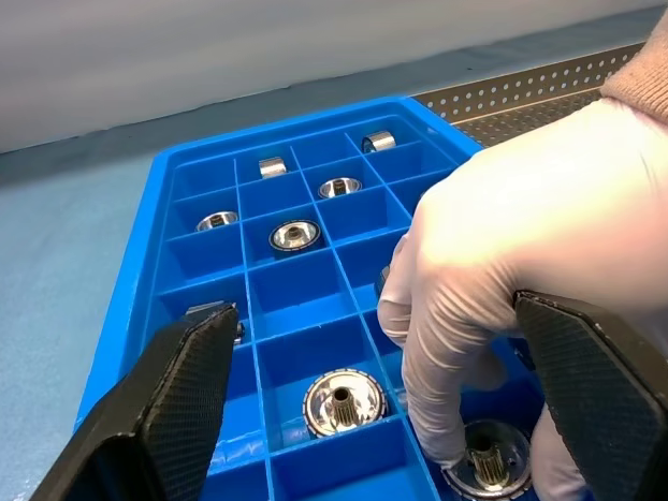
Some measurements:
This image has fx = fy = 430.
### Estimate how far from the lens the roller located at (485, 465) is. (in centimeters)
15.2 centimeters.

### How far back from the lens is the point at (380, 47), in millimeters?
623 millimeters.

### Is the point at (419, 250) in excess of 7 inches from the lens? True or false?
False.

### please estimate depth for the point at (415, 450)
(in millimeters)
142 millimeters.

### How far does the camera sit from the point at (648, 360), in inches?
2.6 inches.

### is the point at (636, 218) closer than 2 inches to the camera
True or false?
False.

